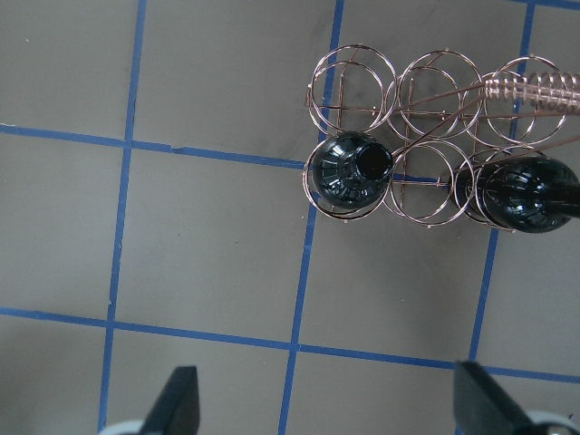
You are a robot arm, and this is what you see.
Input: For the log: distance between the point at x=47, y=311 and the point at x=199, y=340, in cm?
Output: It comes to 20.5 cm.
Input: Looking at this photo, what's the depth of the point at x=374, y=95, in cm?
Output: It's 52.8 cm away.
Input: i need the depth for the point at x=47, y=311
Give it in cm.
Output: It's about 55.1 cm away.
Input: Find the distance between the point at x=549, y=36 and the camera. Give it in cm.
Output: Estimated at 52.1 cm.
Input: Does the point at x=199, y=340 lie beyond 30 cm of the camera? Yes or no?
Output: Yes
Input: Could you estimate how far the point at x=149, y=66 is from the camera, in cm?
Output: Around 52.2 cm.
